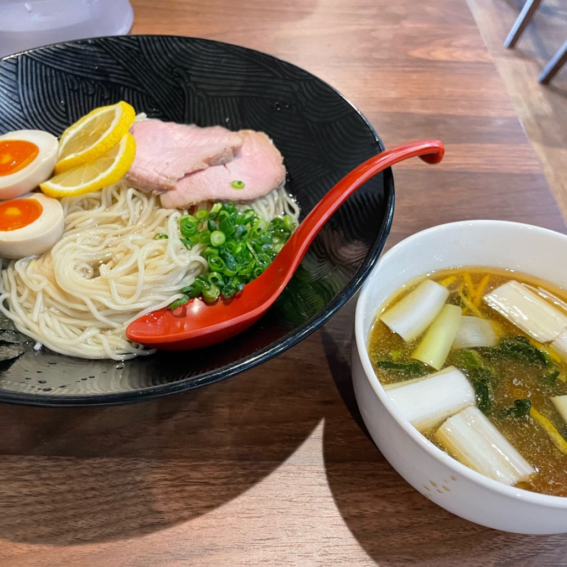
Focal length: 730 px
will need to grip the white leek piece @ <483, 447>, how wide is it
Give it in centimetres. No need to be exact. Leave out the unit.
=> 2
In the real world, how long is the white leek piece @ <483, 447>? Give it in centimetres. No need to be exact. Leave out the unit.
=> 4
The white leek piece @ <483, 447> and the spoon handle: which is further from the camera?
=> spoon handle
